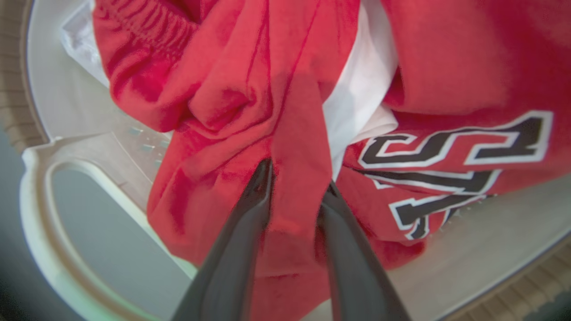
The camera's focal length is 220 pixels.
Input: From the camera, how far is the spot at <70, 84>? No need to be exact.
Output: 10 centimetres
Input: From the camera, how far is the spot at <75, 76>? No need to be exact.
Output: 10 centimetres
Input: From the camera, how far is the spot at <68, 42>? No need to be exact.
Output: 10 centimetres
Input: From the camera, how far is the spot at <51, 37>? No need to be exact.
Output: 9 centimetres
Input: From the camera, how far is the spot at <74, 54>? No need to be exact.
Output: 10 centimetres
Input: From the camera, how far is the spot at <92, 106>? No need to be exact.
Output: 11 centimetres
